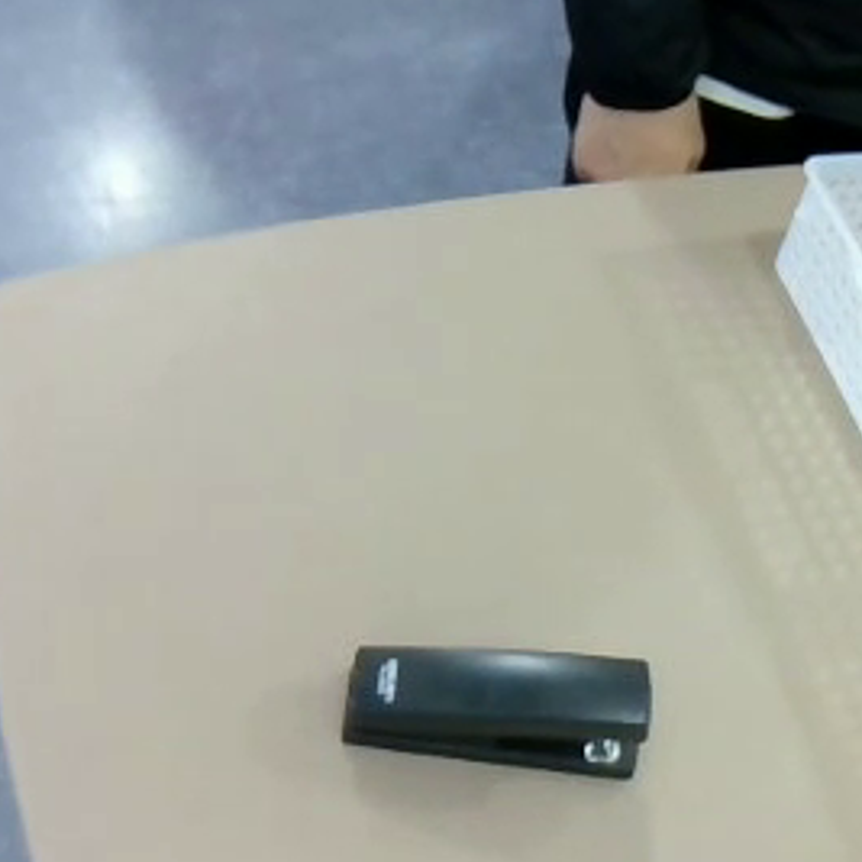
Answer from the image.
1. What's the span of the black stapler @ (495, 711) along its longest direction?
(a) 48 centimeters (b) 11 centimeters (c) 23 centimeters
b
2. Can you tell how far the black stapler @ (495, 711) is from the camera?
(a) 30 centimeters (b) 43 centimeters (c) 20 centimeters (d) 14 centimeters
b
